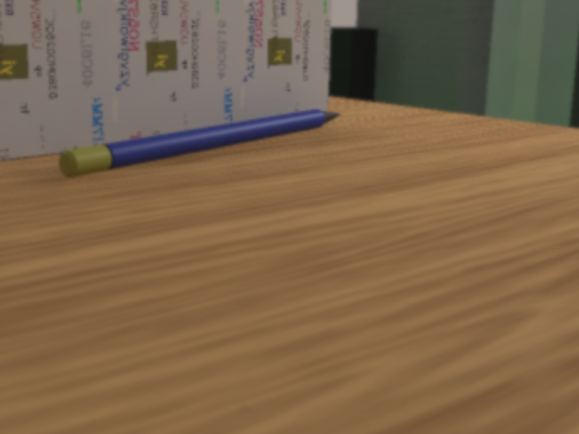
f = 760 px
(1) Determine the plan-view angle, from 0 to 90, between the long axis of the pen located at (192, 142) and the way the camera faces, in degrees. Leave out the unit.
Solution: 35
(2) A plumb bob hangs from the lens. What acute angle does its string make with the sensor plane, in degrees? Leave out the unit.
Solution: 15
